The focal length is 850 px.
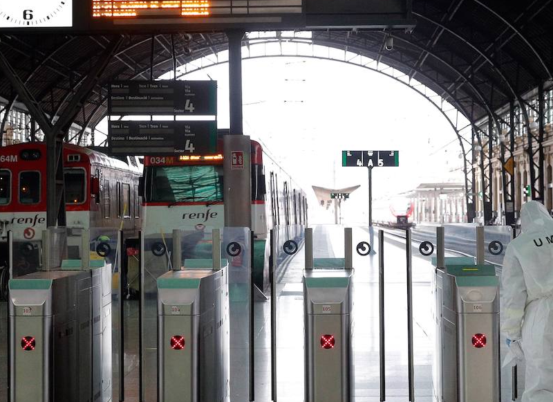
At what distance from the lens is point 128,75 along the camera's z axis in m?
46.3

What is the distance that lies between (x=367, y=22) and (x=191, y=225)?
27.9 feet

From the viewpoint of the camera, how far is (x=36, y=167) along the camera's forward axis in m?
18.1

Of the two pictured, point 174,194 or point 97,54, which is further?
point 97,54

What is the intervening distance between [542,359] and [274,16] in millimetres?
5124

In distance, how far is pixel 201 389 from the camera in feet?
18.6

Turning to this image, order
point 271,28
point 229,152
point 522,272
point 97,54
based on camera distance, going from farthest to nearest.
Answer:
point 97,54 → point 229,152 → point 271,28 → point 522,272

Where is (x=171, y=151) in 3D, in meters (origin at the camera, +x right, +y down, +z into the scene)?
(-1.85, -0.87, 15.13)

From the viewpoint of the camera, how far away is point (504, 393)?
7410 millimetres

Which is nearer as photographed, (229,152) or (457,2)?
(229,152)

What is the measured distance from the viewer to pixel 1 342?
11.3 metres

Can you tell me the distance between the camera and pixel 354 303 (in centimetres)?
1497

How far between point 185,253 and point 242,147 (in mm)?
2201

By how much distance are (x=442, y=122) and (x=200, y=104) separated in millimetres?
38842

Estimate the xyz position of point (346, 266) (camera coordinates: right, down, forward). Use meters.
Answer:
(0.51, 0.48, 6.23)

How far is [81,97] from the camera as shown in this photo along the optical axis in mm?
13059

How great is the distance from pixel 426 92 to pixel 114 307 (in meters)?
38.6

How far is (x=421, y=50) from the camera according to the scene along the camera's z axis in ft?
131

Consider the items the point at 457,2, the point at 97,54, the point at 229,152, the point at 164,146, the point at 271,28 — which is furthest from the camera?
the point at 97,54

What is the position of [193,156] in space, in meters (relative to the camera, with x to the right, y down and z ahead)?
(-1.66, -0.88, 17.07)

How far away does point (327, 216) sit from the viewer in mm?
57144

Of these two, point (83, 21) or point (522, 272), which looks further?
point (83, 21)

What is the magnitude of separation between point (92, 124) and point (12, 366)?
44.5m
